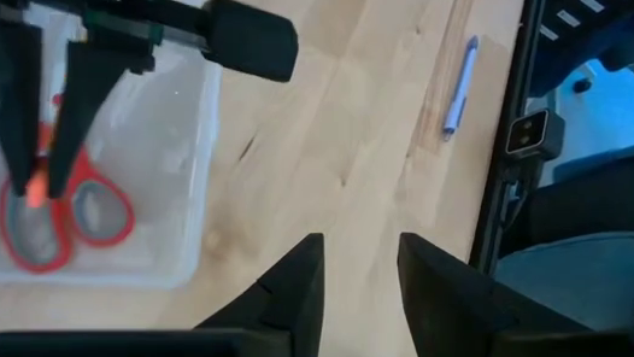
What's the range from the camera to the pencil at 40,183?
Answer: about 17 cm
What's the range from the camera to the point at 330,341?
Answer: about 31 cm
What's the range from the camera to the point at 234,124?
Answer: about 33 cm
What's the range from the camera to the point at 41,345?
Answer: about 4 cm
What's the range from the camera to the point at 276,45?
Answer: about 17 cm
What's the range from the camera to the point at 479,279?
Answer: about 8 cm
